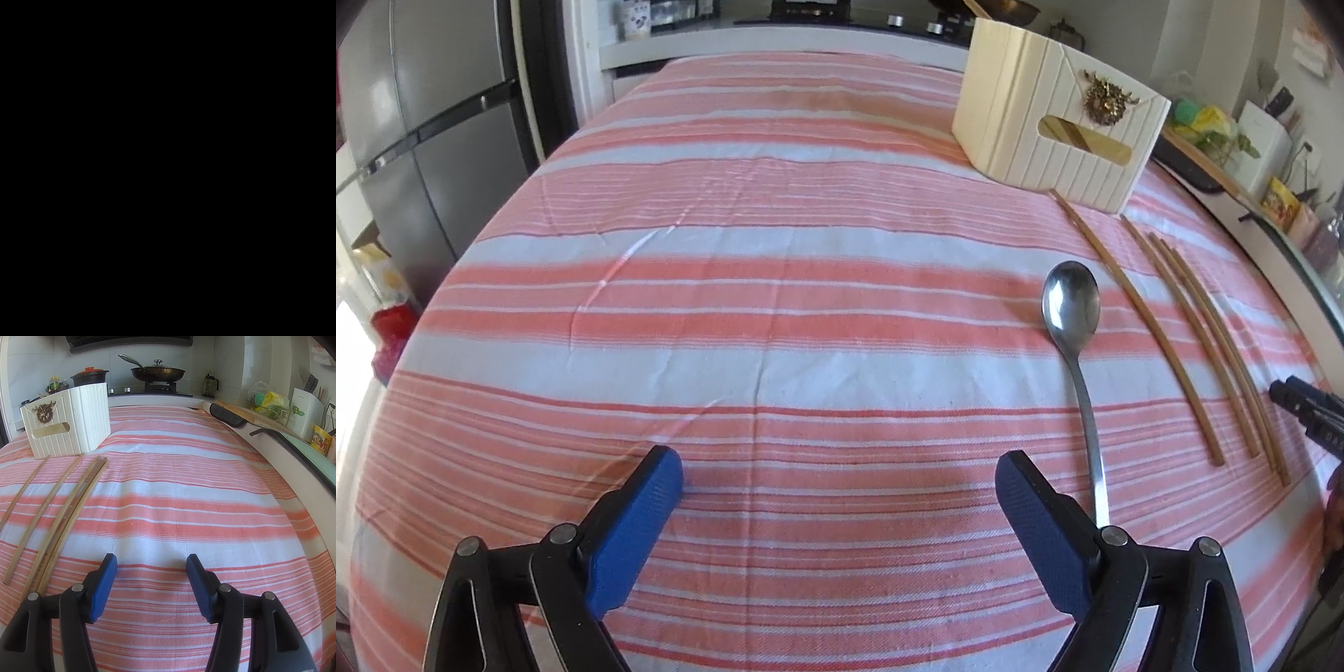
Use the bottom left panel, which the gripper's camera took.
what depth is the chopsticks at <62, 512> at
Use a full sentence. -> Measured from the camera, the chopsticks at <62, 512> are 144 mm away.
What's the z-distance of the spot at pixel <66, 421> from the camera? Use a full sentence. -> The distance between the lens and the spot at pixel <66, 421> is 195 mm.
How far away from the viewer does the table at <192, 496> sit? Use a full sentence. -> Judging by eye, the table at <192, 496> is 179 mm from the camera.
